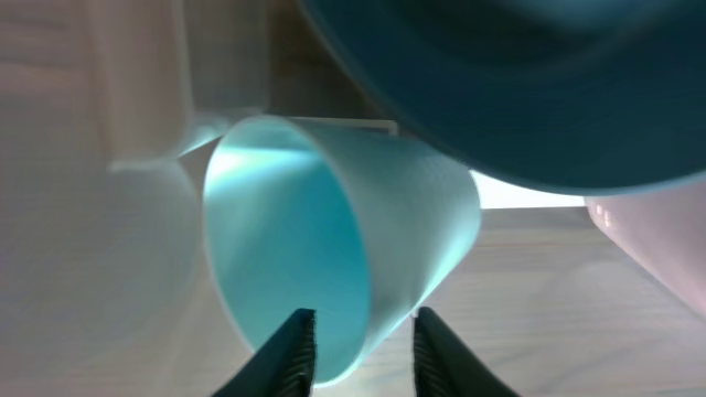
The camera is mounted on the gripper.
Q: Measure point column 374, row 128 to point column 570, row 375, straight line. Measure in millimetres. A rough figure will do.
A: 250
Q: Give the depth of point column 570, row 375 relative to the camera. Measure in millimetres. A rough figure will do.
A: 270
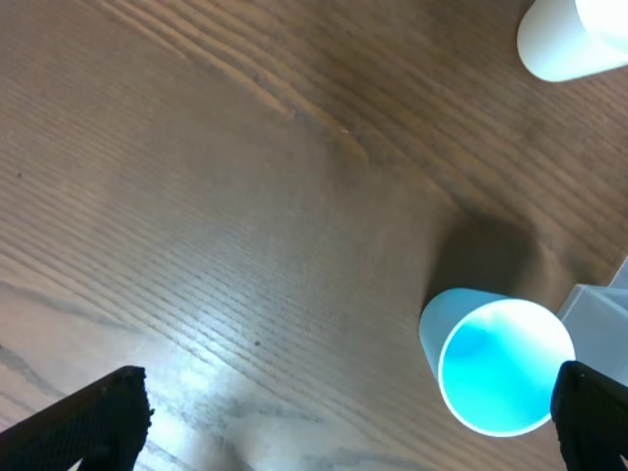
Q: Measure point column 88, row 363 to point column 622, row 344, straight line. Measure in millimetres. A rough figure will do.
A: 390
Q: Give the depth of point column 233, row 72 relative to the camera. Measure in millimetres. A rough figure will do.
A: 291
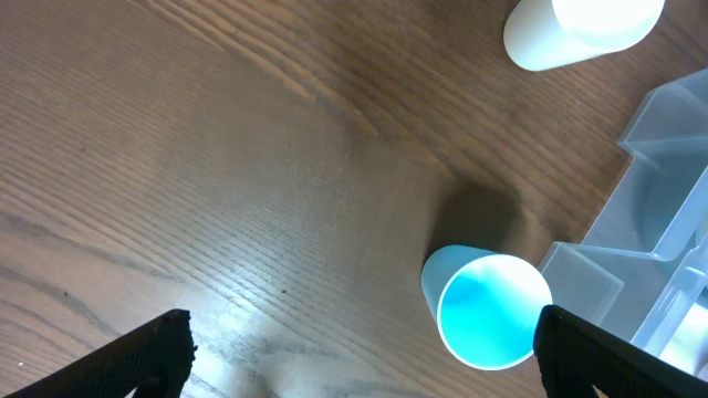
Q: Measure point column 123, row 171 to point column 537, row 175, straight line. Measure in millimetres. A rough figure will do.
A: 345
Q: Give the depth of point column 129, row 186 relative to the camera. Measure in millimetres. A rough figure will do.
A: 286
